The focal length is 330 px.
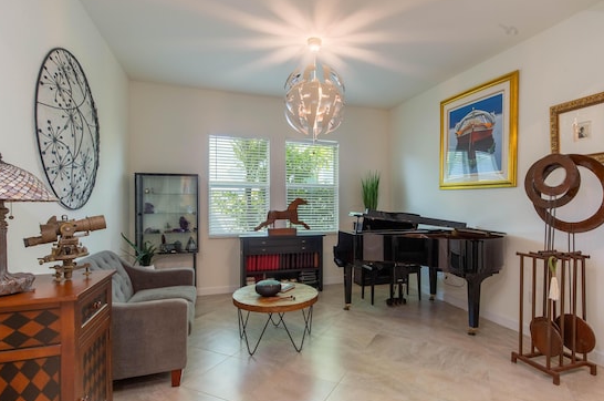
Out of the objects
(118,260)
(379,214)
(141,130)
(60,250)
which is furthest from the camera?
(141,130)

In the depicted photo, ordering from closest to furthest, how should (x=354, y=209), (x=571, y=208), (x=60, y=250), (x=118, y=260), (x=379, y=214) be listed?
(x=60, y=250), (x=571, y=208), (x=118, y=260), (x=379, y=214), (x=354, y=209)

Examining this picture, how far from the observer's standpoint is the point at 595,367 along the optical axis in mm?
2431

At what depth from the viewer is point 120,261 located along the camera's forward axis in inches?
133

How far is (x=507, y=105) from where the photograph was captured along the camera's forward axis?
350cm

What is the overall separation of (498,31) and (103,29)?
384cm

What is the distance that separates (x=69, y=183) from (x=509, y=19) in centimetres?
400

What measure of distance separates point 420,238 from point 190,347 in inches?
100

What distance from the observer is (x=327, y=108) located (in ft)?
10.5

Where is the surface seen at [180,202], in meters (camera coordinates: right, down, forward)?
(-1.70, 0.03, 4.74)

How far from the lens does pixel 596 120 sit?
2642mm

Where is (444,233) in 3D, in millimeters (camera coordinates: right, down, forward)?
(1741, 402, 3876)

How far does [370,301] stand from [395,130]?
297 centimetres

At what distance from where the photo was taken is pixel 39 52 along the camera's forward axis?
2212 mm

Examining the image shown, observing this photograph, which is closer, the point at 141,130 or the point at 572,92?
the point at 572,92

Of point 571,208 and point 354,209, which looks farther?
point 354,209

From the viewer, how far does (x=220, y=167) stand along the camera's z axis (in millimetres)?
5049

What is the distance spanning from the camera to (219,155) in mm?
5048

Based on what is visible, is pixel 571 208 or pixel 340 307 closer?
pixel 571 208

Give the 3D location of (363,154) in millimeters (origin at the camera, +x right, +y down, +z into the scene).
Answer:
(1085, -795, 5676)

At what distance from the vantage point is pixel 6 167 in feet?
4.65

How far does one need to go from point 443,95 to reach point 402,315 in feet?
9.83

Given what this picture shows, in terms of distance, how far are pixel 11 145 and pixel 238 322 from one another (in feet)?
8.52
